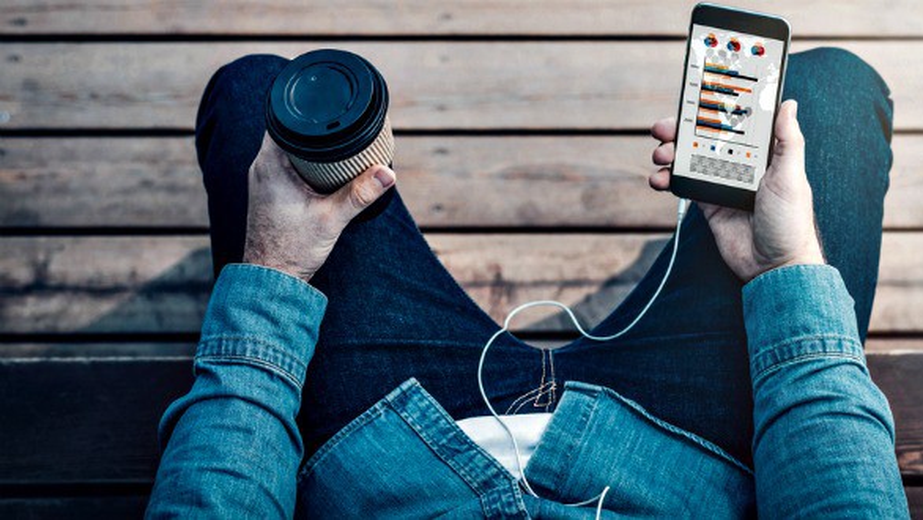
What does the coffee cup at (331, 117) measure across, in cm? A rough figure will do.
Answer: 9
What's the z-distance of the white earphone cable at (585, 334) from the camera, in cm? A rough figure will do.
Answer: 101
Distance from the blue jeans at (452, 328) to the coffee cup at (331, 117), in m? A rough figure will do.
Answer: 0.23
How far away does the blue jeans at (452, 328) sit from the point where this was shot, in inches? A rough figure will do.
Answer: 39
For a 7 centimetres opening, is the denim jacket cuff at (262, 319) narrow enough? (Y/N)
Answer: N
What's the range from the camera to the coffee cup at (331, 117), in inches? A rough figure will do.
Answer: 34
